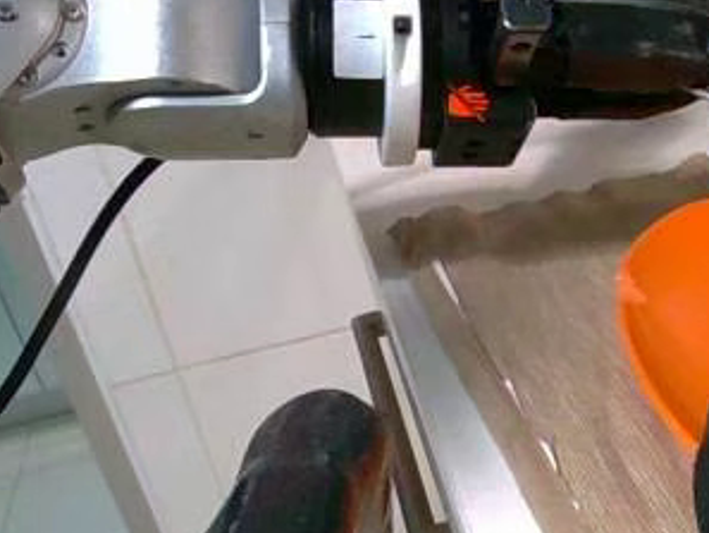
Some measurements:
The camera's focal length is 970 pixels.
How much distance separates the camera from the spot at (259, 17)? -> approx. 0.299 m
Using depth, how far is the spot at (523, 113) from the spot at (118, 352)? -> approx. 0.668 m
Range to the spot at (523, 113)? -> approx. 0.296 m
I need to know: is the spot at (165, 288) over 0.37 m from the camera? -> yes
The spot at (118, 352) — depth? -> approx. 0.897 m
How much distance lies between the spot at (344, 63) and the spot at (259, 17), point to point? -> approx. 0.029 m
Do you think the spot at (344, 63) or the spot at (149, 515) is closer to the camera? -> the spot at (344, 63)
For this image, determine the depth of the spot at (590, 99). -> approx. 0.300 m
